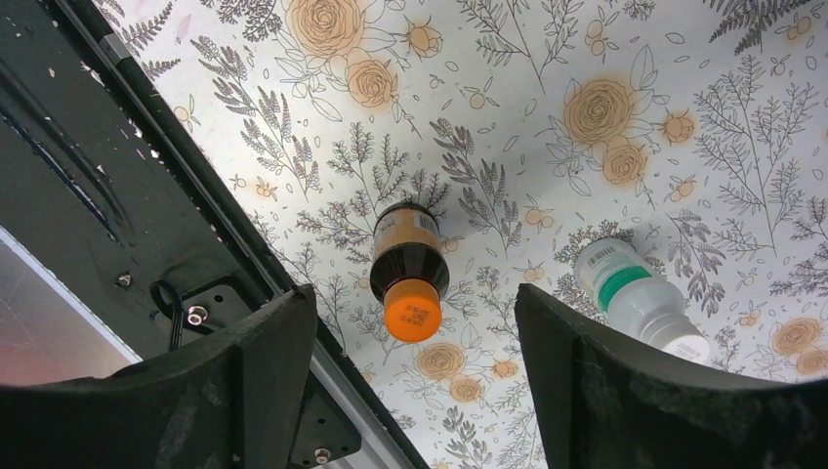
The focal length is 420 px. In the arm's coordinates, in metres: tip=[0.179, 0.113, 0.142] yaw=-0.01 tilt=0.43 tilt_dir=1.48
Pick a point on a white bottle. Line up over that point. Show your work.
White bottle: pixel (640, 300)
Where the gripper would land: (409, 174)
Gap right in the image ≈ 0.135 m
Gap up in the image ≈ -0.059 m
Image right, in the arm's axes = (cos(yaw), sin(yaw)) = (cos(-0.01), sin(-0.01)) = (1.000, -0.010)
Image up, in the arm's axes = (-sin(yaw), cos(yaw)) = (0.010, 1.000)
Move = gap right × image right + gap up × image up = 0.135 × (1.000, -0.010) + (-0.059) × (0.010, 1.000) = (0.134, -0.060) m
Target = tip + move = (0.179, 0.113) + (0.134, -0.060) = (0.313, 0.053) m
Length of the move = √(0.134² + (-0.060)²) = 0.147 m
Lined up before moving (within 0.02 m)? 0.147 ≥ 0.02, so no
